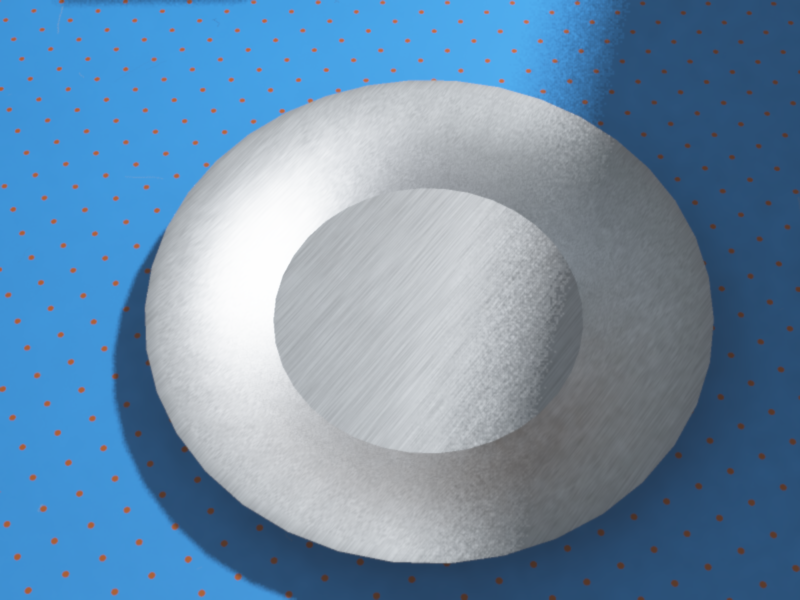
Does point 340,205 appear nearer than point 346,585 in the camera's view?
No

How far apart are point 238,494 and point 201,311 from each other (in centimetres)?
5.9

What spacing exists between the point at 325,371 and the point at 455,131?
0.09 m

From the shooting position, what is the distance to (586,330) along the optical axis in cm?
35.3

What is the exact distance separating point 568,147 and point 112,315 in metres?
0.15

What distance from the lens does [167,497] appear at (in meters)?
0.33

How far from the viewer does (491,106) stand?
0.39 metres

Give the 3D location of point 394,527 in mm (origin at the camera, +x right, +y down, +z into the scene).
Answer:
(-1, 58, 313)

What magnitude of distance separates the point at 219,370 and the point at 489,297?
0.267 ft

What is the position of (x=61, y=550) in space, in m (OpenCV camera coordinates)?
(-0.090, 0.066, 0.325)

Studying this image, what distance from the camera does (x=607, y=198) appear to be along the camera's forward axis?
1.209 ft

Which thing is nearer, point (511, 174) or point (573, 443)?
point (573, 443)

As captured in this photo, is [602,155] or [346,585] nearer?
[346,585]

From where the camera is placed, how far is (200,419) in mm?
329

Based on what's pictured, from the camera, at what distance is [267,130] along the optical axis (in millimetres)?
381

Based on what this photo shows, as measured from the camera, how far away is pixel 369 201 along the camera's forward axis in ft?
1.24

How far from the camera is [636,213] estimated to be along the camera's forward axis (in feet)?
1.20
